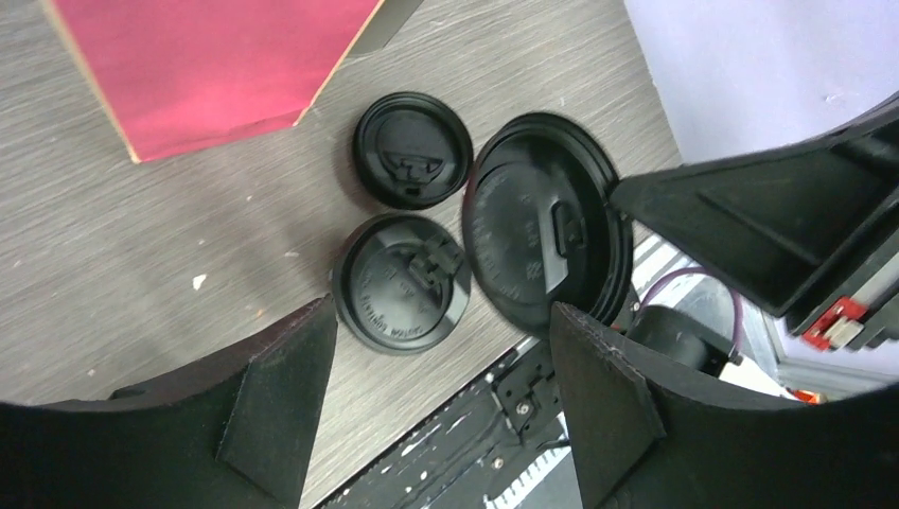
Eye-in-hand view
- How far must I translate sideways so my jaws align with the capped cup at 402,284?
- 1.0 inches to the left
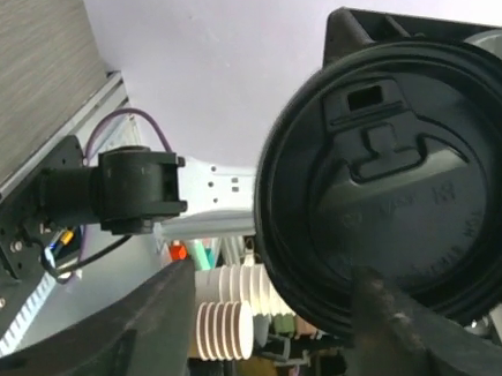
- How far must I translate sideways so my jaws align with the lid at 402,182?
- 1.6 inches to the right
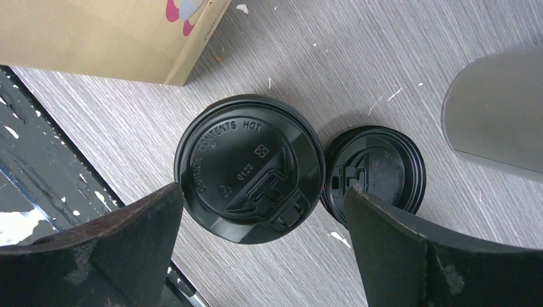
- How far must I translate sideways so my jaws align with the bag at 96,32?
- 2.0 inches to the left
